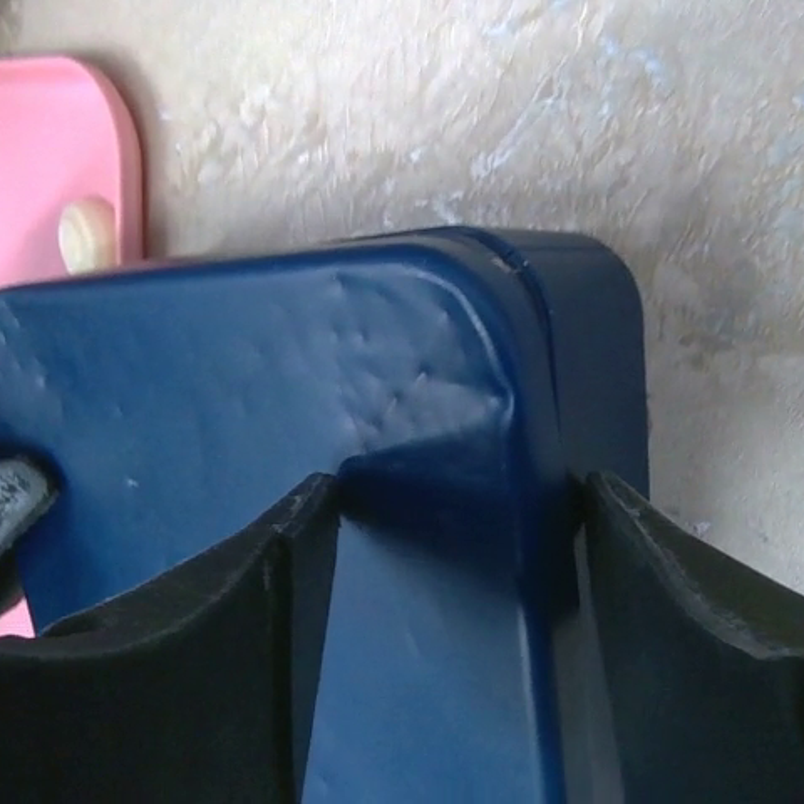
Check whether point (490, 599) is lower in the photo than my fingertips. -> Yes.
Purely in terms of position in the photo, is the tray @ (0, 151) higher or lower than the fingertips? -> Higher.
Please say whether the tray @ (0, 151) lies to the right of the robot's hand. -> No.
